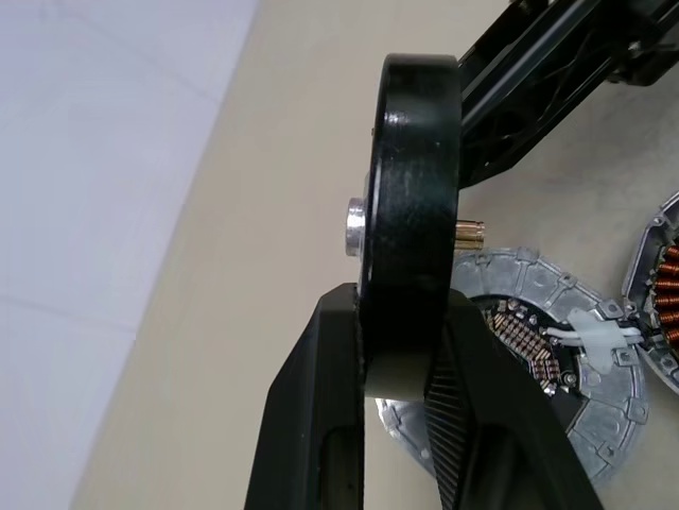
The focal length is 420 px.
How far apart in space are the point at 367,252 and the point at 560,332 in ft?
0.385

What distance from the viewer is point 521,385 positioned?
0.064 meters

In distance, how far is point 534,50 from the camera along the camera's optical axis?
0.363 feet

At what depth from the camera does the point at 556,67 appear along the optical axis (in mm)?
111

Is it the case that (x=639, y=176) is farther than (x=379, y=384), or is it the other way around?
(x=639, y=176)

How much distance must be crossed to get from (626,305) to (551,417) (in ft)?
0.422

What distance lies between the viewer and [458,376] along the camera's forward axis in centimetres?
6.4

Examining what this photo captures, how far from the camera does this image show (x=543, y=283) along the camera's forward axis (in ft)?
0.511

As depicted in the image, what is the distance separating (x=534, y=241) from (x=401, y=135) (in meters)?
0.174

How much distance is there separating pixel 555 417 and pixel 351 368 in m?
0.031

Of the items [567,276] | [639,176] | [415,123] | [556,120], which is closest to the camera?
[415,123]

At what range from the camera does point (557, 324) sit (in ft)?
0.509

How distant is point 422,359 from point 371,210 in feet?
0.095

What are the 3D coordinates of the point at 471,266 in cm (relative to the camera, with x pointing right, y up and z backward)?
(5.0, -0.2, -15.7)

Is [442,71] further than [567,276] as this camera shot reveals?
No

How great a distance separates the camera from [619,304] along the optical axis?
0.180 metres

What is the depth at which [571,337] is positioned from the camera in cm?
15.3

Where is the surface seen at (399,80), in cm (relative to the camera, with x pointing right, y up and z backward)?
(1.2, 3.4, -7.8)

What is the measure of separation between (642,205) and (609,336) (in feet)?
0.257

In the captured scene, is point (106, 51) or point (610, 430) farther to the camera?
point (106, 51)

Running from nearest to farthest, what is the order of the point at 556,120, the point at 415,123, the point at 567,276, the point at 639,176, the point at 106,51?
the point at 415,123 → the point at 556,120 → the point at 567,276 → the point at 639,176 → the point at 106,51

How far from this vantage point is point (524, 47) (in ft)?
0.368

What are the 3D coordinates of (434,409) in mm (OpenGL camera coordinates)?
(18, -28, -78)
